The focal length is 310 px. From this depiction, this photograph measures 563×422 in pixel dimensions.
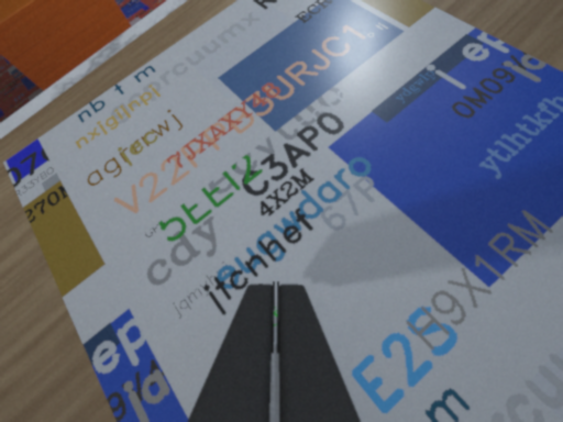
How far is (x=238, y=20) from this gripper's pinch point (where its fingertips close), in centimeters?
15.1

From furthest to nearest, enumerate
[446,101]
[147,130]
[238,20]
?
[238,20] → [147,130] → [446,101]

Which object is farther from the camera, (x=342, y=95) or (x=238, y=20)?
(x=238, y=20)

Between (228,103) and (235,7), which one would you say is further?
(235,7)

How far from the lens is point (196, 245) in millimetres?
120

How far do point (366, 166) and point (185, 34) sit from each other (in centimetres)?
12.9

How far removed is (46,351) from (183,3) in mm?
190

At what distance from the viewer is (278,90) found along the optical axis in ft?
0.472

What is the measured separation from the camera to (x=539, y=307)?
0.308 ft

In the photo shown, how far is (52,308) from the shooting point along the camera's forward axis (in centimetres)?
12.0

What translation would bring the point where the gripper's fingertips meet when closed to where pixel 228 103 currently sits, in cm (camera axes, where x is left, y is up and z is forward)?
(2.4, 7.8, 4.9)

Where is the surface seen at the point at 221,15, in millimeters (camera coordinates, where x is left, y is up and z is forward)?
(34, 109, 172)

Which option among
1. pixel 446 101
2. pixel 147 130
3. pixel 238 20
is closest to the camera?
pixel 446 101

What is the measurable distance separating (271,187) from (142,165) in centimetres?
6.2

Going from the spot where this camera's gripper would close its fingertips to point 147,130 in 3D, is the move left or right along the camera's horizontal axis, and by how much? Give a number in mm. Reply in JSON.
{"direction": "left", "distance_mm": 63}

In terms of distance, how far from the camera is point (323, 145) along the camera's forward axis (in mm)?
128

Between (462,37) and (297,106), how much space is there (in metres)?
0.080

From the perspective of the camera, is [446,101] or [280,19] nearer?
[446,101]

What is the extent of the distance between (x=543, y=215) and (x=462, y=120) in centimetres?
4.5

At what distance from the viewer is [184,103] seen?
0.494 ft

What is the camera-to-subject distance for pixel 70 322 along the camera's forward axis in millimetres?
117

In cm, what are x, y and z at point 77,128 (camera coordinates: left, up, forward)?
(10.4, 4.2, 15.6)

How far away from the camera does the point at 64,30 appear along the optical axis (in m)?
1.006

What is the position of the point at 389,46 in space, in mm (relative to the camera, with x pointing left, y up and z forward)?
(-51, 77, 143)

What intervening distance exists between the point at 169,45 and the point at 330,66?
91mm

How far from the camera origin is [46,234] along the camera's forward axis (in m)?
0.134
